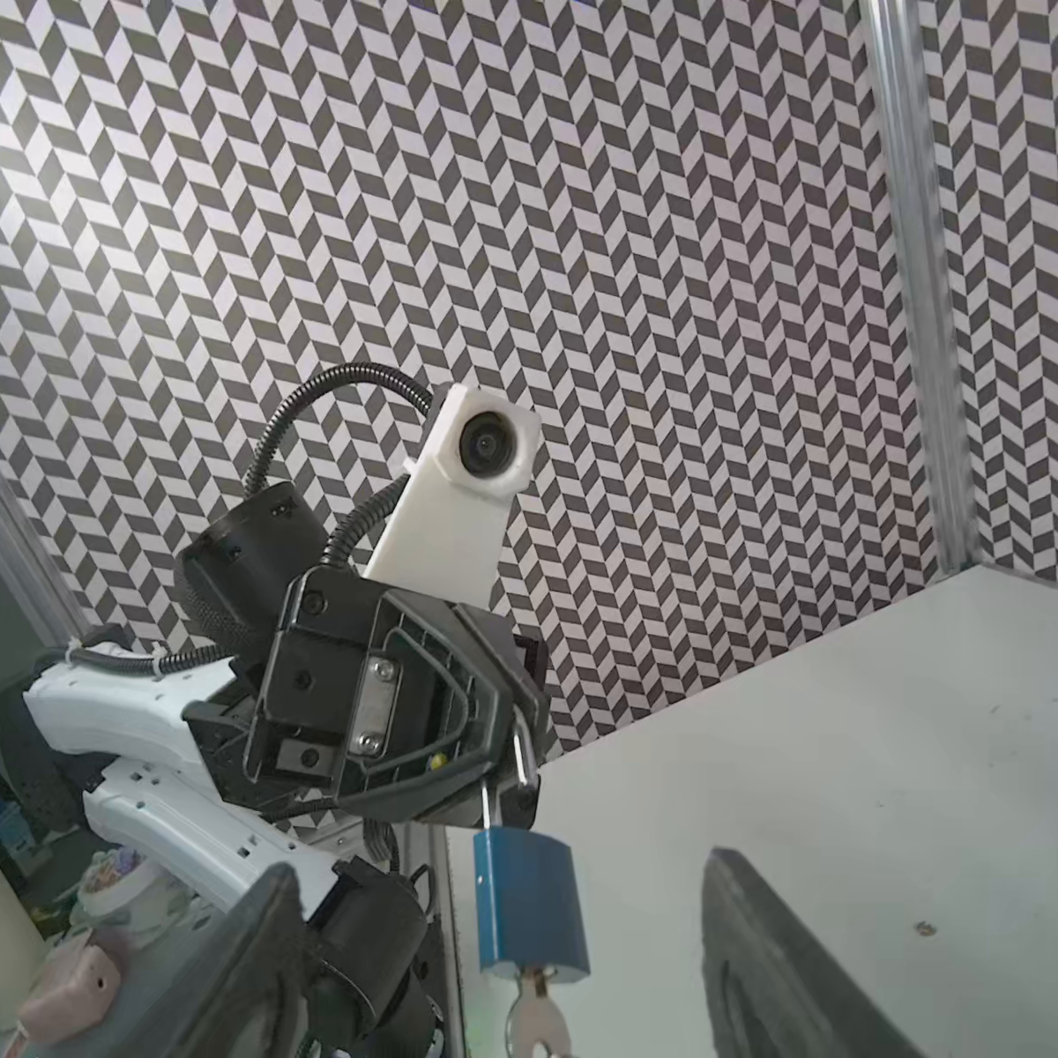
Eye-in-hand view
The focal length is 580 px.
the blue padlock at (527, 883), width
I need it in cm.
1.9
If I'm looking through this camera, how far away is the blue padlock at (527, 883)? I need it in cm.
11.0
